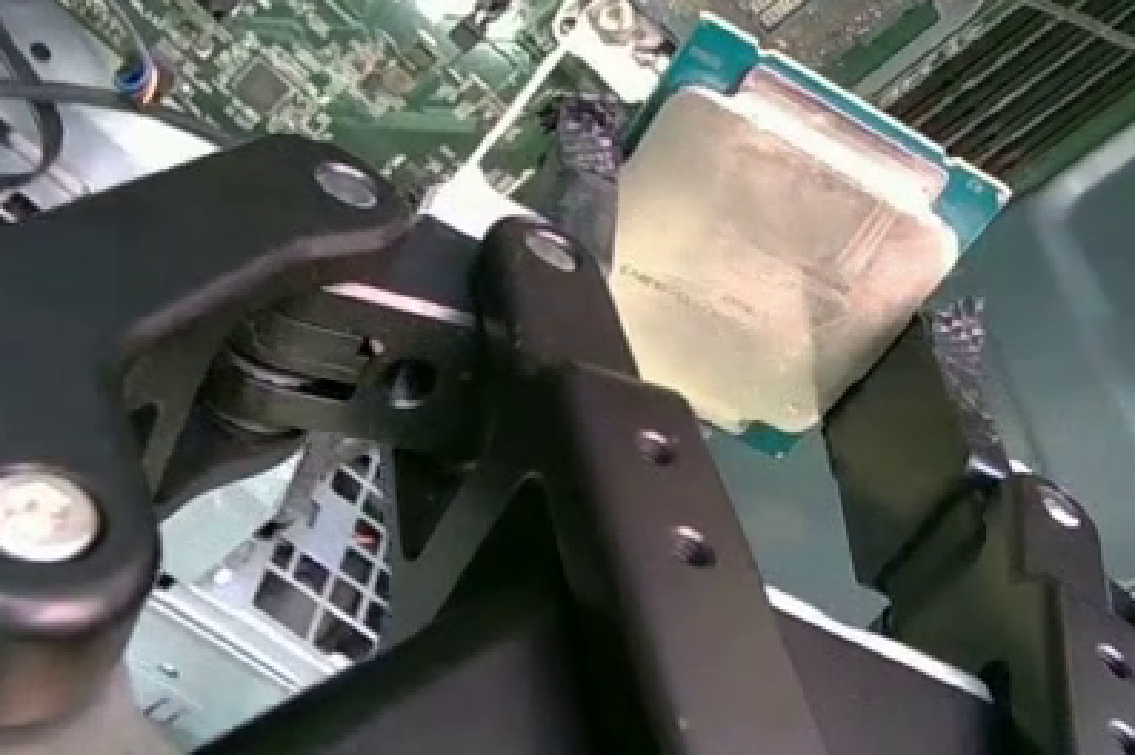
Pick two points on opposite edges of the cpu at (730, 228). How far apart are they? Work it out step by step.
Actual span ≈ 4.2 cm
Endpoints: (620, 163), (898, 327)
Apparent span = √((898 - 620)² + (327 - 163)²) = 323 px
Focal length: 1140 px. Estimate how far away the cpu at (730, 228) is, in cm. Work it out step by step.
Distance from the camera = focal length · actual span / apparent span = 1140 · 4.2 / 323 = 14.8 cm
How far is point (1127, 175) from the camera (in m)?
0.298
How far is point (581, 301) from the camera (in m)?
0.107
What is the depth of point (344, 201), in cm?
10.2
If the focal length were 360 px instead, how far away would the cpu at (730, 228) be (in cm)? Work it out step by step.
Distance from the camera = focal length · actual span / apparent span = 360 · 4.2 / 323 = 4.7 cm
